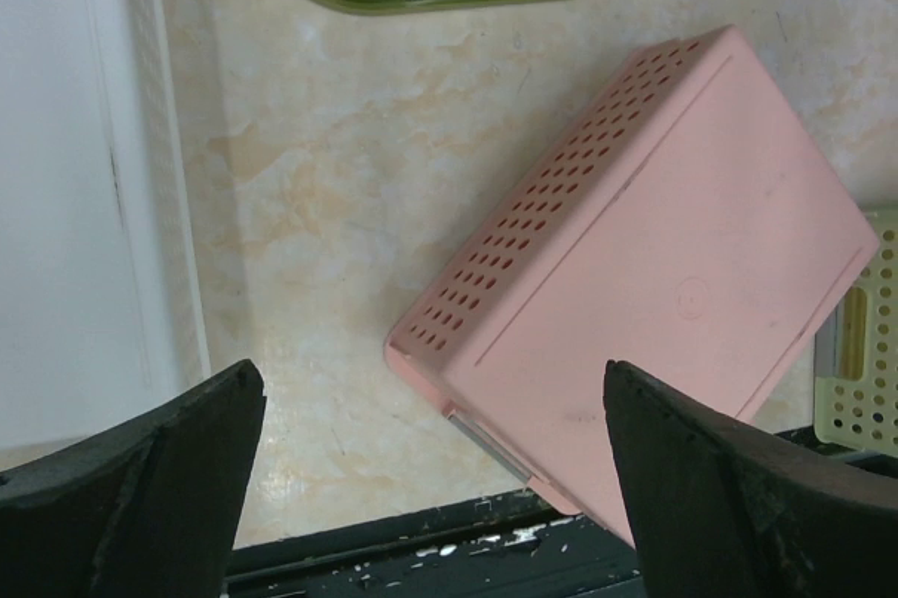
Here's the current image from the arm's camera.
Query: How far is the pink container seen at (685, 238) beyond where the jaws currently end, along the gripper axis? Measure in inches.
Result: 6.5 inches or so.
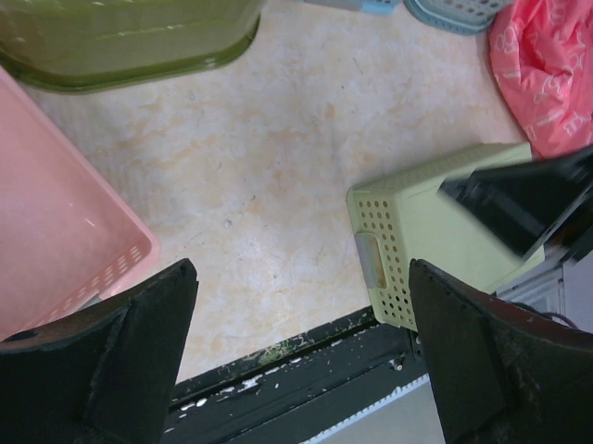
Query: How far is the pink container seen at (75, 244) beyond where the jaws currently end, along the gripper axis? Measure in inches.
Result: 5.0 inches or so.
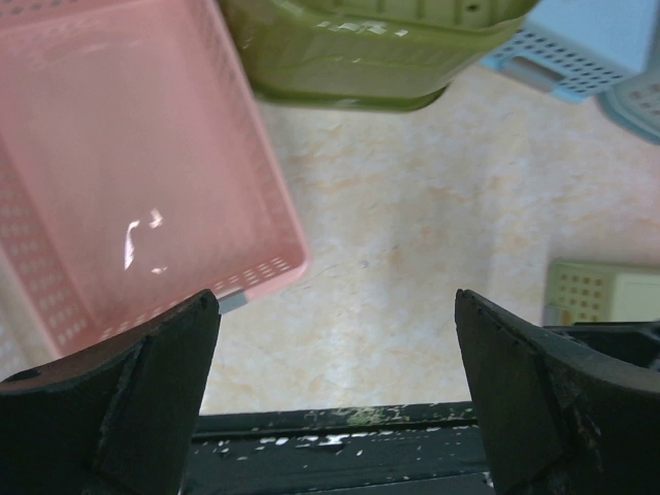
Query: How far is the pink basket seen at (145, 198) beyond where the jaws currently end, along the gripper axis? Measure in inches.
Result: 7.8 inches or so.
